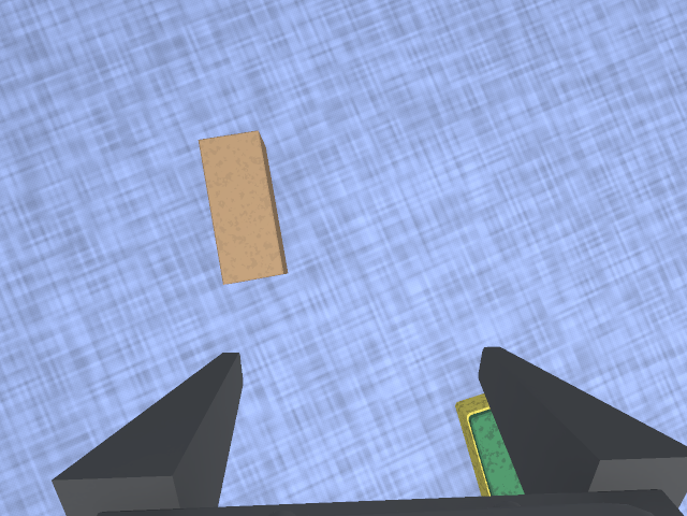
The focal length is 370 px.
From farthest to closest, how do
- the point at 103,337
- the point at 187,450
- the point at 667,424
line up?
the point at 667,424
the point at 103,337
the point at 187,450

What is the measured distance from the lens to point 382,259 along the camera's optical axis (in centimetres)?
27.0

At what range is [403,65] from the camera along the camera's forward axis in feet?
0.90

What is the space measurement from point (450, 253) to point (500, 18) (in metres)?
0.18

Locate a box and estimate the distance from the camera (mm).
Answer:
(243, 206), 233 mm

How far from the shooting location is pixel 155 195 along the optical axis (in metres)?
0.26

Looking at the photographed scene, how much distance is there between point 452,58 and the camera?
0.911 ft

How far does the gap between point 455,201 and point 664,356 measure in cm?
19.5

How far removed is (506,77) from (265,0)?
0.611 ft

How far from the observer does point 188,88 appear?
0.27m

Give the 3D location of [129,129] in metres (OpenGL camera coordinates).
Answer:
(-0.151, 0.090, -0.263)

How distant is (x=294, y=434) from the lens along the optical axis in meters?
0.26

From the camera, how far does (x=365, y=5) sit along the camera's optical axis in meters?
0.28

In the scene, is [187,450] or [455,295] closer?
[187,450]

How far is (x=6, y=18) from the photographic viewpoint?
261 mm

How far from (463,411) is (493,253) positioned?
0.371ft

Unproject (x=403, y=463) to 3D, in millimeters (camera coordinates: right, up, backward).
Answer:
(42, -146, -265)

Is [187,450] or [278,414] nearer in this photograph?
[187,450]
